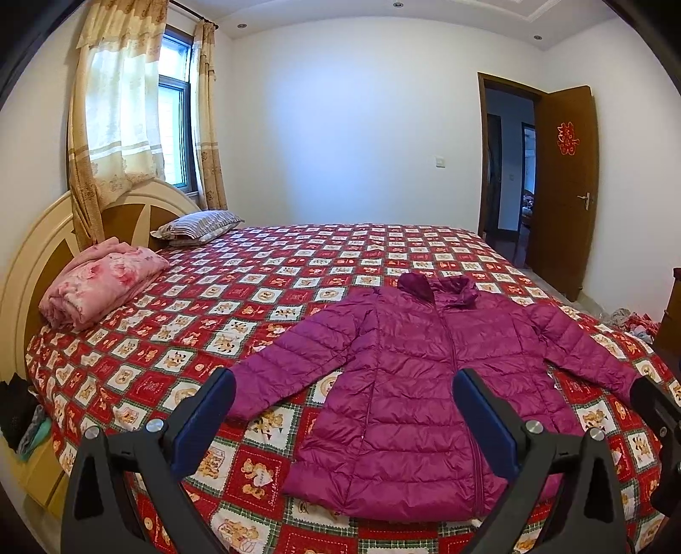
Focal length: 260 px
What's the camera depth reading for the point at (360, 128)?
A: 0.99 m B: 2.00 m C: 0.49 m
=> B
quick check: the point at (272, 78) or the point at (323, 405) closer to cam?
A: the point at (272, 78) B: the point at (323, 405)
=> B
Using depth, how far is the point at (510, 137) from the point at (152, 342)?
A: 22.48 m B: 4.77 m C: 2.20 m D: 10.36 m
=> B
I want to know how far the point at (392, 206) is from the camera.
A: 2.30 m B: 4.97 m
=> A
